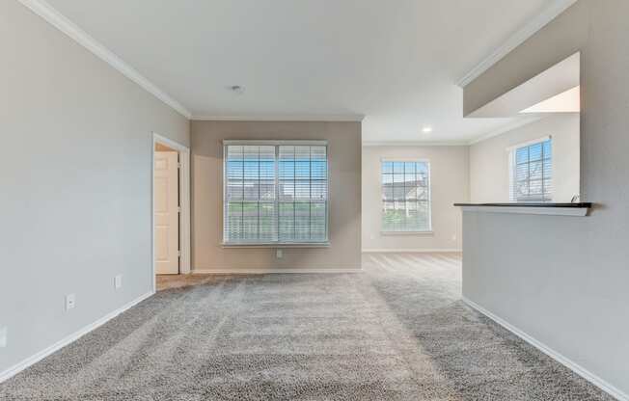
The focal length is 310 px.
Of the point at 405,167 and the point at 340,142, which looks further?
the point at 405,167

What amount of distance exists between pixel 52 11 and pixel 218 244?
352 cm

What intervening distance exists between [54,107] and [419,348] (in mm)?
3388

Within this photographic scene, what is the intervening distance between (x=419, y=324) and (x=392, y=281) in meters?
1.61

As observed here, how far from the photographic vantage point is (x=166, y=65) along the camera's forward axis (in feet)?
10.6

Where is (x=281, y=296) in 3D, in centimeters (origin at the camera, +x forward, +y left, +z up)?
(380, 41, -118)

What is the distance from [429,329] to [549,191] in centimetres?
380

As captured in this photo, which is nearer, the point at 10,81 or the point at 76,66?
the point at 10,81

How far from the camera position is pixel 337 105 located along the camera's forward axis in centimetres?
456

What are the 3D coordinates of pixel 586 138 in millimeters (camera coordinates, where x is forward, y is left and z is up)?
(2023, -1777, 407)

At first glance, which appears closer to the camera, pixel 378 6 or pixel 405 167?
pixel 378 6

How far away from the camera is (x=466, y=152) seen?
7.37 metres

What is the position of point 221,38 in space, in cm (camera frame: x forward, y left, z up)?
(269, 81, 141)

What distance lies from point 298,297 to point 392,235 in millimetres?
4145

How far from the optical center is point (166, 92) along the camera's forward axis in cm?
402

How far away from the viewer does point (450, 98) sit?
4316 mm

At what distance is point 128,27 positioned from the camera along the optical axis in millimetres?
2539

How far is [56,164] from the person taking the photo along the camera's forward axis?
7.85ft

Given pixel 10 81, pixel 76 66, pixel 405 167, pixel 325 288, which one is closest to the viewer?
pixel 10 81

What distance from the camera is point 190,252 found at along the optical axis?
504 cm

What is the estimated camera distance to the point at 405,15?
2385mm

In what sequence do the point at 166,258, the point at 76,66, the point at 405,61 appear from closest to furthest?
the point at 76,66 → the point at 405,61 → the point at 166,258

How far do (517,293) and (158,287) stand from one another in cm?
418
